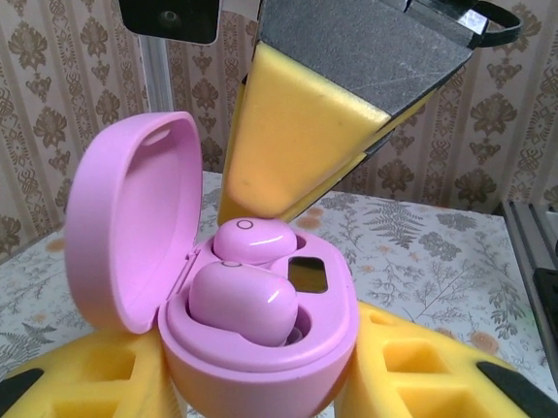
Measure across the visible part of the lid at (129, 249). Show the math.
Real size ≈ 3.8 cm
Endpoints: (121, 328), (143, 114)
Apparent size = √((143 - 121)² + (328 - 114)²) = 215 px
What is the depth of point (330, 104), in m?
0.083
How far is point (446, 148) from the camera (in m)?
0.686
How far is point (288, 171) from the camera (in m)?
0.090
